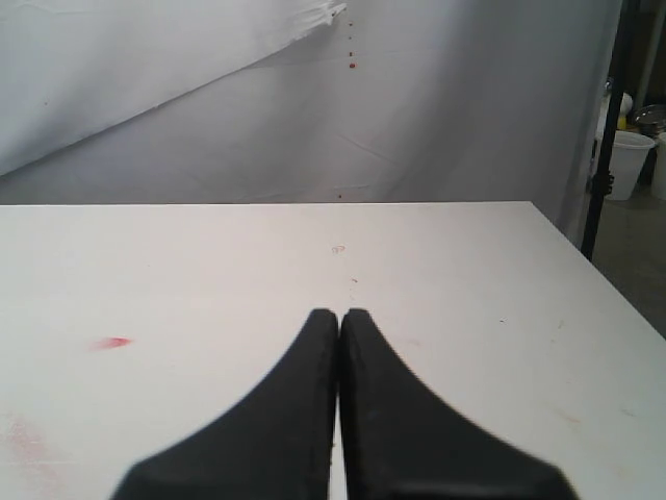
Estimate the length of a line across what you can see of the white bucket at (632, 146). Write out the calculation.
Physical span ≈ 36.3 cm
Edge pixels: (624, 199), (635, 133)
Span in pixels = sqrt((635 - 624)^2 + (199 - 133)^2) = 67 px
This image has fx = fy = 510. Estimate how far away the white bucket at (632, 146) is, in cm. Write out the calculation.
Distance from the camera = focal length * physical span / span in pixels = 510 * 36.3 / 67 = 276.3 cm
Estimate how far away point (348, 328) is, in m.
0.105
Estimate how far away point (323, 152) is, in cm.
97.5
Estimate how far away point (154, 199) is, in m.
0.992
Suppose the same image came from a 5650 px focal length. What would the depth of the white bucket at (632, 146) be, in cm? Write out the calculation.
Distance from the camera = focal length * physical span / span in pixels = 5650 * 36.3 / 67 = 3061.1 cm
